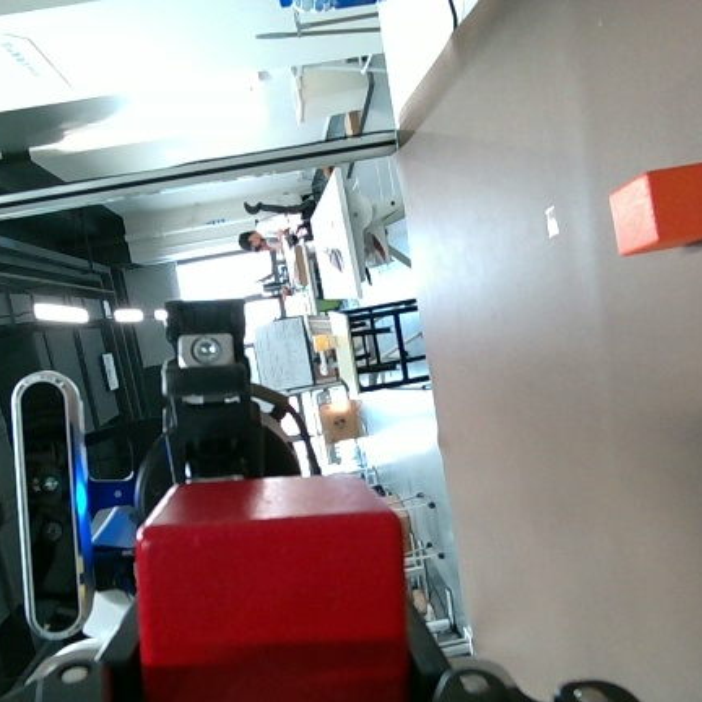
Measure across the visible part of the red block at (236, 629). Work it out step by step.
True size ≈ 5.1 cm
Edge pixels: (140, 634), (406, 621)
Apparent size = √((406 - 140)² + (634 - 621)²) = 266 px
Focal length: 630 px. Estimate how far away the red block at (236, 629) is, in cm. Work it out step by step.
Distance from the camera = focal length · true size / apparent size = 630 · 5.1 / 266 = 12.1 cm
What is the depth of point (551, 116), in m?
0.621
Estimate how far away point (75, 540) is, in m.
0.317
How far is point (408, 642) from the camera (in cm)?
13.1
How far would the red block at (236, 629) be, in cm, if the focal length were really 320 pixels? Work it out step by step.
Distance from the camera = focal length · true size / apparent size = 320 · 5.1 / 266 = 6.1 cm
